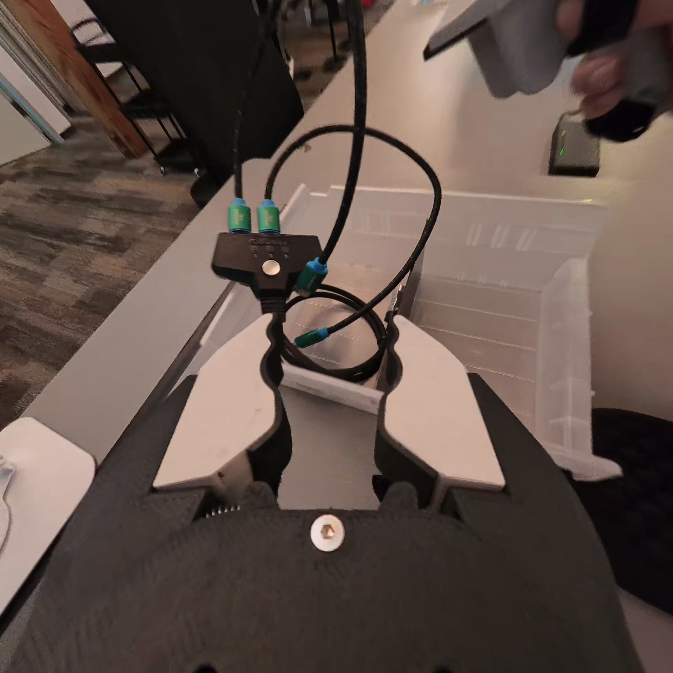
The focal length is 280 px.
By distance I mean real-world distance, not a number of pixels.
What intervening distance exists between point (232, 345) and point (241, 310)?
0.17m

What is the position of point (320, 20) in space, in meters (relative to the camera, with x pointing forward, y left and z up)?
(3.158, 0.174, 3.538)

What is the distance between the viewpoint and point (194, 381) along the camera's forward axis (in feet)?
0.29

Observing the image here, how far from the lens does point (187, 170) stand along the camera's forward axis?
2.08 metres

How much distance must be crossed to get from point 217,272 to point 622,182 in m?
0.53

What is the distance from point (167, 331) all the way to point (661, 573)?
1.656 ft

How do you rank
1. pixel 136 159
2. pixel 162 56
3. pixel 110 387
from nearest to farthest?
pixel 110 387 < pixel 162 56 < pixel 136 159

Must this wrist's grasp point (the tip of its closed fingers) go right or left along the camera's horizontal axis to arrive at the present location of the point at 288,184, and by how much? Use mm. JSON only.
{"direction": "left", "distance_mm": 85}

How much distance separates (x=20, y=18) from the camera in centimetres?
165.1

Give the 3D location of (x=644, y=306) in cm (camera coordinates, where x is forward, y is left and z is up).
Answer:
(28.6, -31.1, 3.1)

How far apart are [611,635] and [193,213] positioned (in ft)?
7.06

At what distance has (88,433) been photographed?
32.5cm

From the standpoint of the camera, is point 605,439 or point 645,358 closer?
point 605,439

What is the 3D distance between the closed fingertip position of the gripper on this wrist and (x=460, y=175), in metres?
0.44

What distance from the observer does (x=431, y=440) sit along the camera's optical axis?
7.0cm

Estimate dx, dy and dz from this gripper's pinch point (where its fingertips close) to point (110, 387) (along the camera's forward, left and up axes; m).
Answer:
(0.208, 0.281, -0.073)

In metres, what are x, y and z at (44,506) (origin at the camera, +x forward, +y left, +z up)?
(0.287, 0.296, -0.172)

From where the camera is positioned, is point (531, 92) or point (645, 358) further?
point (645, 358)

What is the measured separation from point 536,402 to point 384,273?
0.21m

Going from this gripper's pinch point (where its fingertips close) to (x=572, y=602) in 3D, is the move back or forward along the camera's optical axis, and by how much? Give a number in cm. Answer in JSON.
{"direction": "back", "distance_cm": 9.9}

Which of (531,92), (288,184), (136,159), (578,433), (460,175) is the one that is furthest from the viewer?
(136,159)

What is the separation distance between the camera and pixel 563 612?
0.04 m

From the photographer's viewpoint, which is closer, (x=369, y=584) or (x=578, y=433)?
(x=369, y=584)

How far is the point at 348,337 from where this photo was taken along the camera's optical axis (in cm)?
32.7

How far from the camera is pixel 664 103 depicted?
168 millimetres

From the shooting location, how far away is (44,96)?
2643mm
